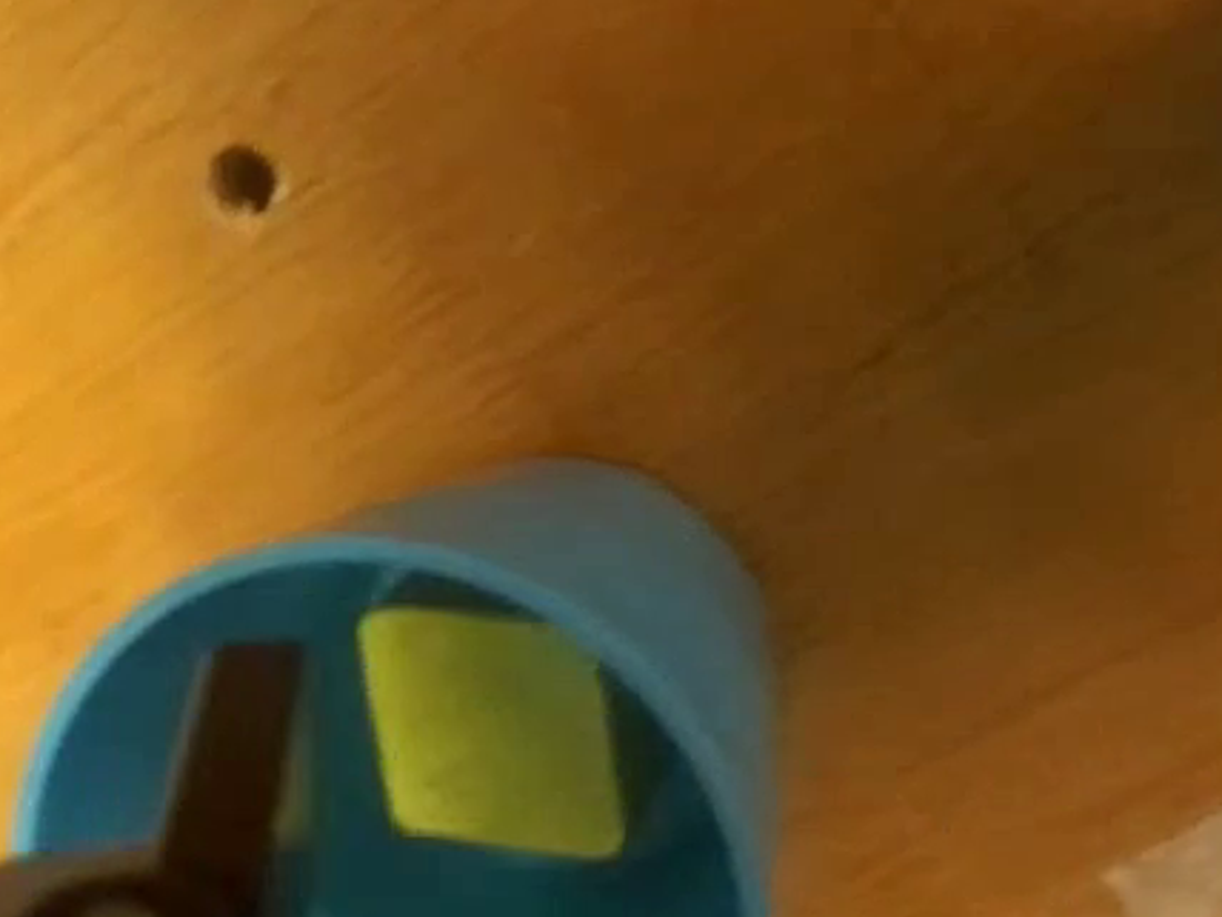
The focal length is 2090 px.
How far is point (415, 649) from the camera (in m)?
0.259
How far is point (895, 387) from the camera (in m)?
0.257
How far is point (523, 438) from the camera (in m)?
0.271
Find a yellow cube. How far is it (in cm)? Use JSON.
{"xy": [498, 729], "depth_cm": 26.2}
